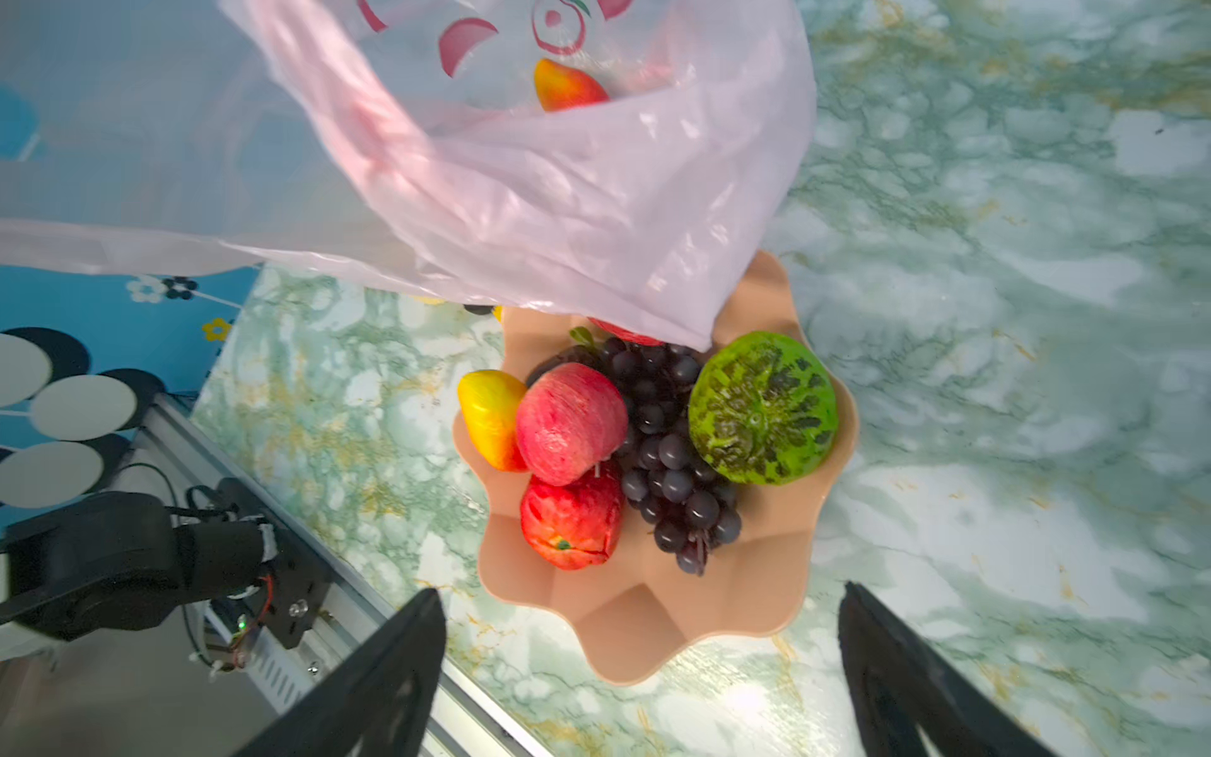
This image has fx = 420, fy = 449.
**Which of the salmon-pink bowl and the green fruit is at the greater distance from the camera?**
salmon-pink bowl

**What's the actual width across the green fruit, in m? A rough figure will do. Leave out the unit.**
0.07

